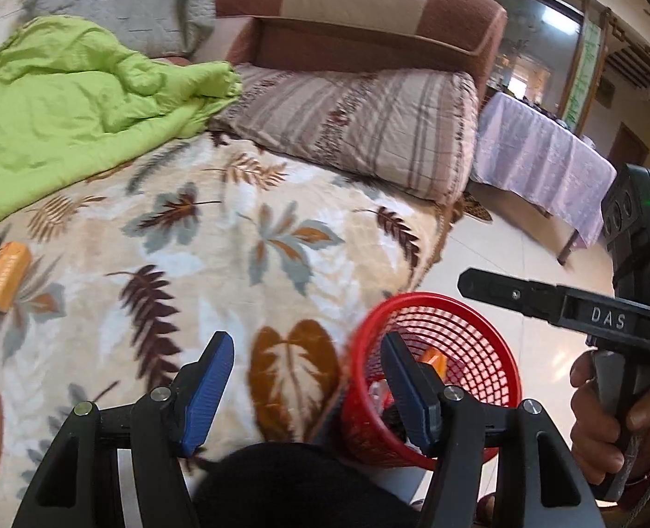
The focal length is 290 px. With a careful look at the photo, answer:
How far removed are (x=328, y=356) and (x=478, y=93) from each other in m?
0.673

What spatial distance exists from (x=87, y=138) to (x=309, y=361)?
64.7 centimetres

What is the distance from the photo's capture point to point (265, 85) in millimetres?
637

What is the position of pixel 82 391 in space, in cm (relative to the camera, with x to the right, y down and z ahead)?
(-20.3, 11.0, 15.8)

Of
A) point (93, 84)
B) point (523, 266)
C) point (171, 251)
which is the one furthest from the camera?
point (523, 266)

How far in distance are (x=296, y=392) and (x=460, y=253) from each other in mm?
1199

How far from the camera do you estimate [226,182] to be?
1.431ft

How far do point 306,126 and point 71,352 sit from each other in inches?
22.22

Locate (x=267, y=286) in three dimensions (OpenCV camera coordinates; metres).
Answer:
(-0.060, 0.023, 0.297)

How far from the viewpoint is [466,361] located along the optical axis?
0.336 m

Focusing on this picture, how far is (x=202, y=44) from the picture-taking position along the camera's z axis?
27.34 inches

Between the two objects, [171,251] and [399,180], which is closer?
[171,251]

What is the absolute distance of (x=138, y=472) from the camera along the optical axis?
1.64 inches

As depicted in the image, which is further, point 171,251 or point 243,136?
point 243,136

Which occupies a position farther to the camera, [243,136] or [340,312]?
[243,136]

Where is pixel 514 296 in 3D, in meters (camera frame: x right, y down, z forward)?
(0.110, 0.019, 0.138)

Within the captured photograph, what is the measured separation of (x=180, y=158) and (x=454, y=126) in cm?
53.9

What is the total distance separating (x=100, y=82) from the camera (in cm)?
41.4

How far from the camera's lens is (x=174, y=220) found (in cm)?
35.5

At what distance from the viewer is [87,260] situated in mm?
260

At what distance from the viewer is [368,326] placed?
278 mm

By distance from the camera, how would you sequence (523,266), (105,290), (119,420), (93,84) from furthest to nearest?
1. (523,266)
2. (93,84)
3. (105,290)
4. (119,420)

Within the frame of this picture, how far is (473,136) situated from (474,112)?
6.3cm
